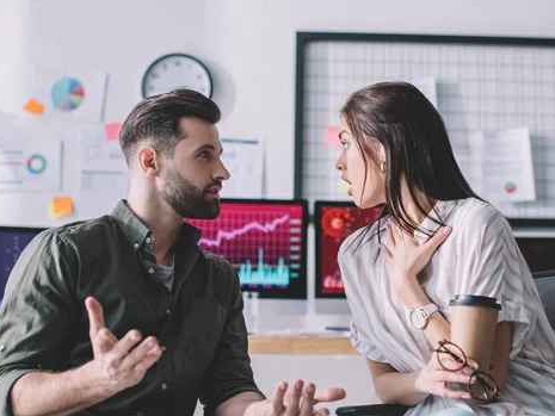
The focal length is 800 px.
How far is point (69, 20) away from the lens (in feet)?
9.61

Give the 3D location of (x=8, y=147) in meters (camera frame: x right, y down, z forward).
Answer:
(-0.96, -0.22, 2.88)

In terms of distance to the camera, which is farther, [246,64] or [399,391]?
[246,64]

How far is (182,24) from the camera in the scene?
9.68 feet

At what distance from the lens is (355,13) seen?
295cm

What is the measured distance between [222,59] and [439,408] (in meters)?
1.82

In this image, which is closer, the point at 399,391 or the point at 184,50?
the point at 399,391

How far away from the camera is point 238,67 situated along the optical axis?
9.61 ft

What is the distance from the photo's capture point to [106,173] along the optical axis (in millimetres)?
2887

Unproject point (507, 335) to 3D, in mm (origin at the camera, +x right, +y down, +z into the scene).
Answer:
(409, 227, 1401)

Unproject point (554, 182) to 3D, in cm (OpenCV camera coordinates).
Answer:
(102, -9, 291)

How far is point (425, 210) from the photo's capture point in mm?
1563

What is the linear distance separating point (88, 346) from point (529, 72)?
2142 mm

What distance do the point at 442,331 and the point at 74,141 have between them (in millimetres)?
1849

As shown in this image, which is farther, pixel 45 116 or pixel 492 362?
pixel 45 116

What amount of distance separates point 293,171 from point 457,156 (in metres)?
0.60

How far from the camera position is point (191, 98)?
1.61 m

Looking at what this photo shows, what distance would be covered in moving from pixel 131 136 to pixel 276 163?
133 centimetres

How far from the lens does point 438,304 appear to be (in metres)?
1.50

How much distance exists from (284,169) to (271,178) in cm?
6

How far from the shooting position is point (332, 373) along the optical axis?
2877 mm
